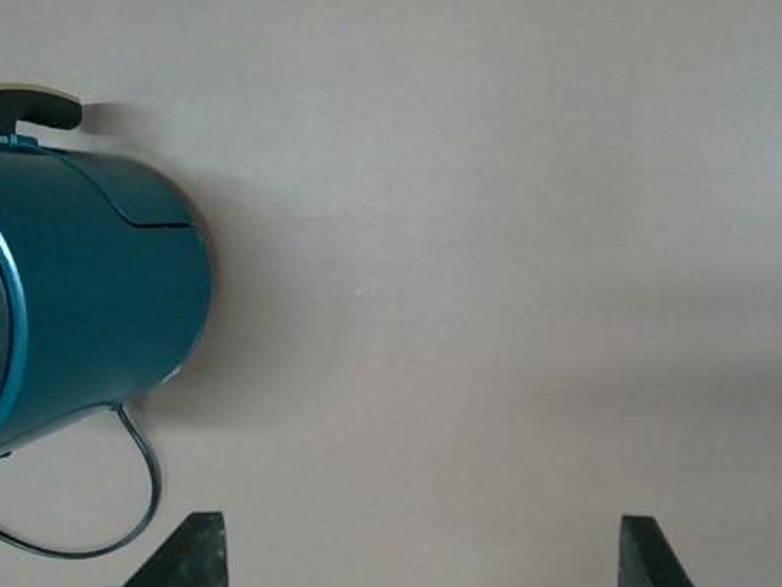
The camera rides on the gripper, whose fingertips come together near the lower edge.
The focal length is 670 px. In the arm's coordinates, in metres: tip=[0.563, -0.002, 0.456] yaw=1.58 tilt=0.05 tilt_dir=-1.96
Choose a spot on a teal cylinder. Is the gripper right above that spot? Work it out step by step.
Teal cylinder: pixel (37, 318)
Spot straight below the gripper: (478, 339)
Error right in the image ≈ -0.251 m
Error up in the image ≈ 0.043 m
Image right, in the arm's axes = (cos(yaw), sin(yaw)) = (cos(1.58), sin(1.58)) = (-0.009, 1.000)
Image up, in the arm's axes = (-sin(yaw), cos(yaw)) = (-1.000, -0.009)
Move = error right × image right + error up × image up = -0.251 × (-0.009, 1.000) + 0.043 × (-1.000, -0.009) = (-0.041, -0.251) m
New position = tip + move = (0.563, -0.002) + (-0.041, -0.251) = (0.522, -0.253) m
Length of the move = √((-0.041)² + (-0.251)²) = 0.254 m
Lined up (within 0.02 m)? 0.254 ≥ 0.02, so no
